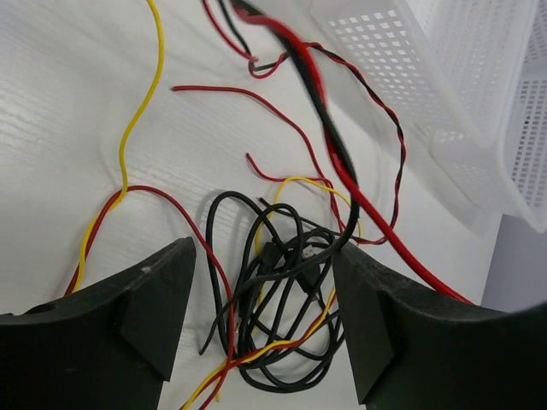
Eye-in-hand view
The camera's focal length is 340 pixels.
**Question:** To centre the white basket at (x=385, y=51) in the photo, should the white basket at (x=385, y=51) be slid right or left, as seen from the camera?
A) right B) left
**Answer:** B

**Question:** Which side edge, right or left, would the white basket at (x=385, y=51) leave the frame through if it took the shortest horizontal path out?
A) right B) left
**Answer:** A

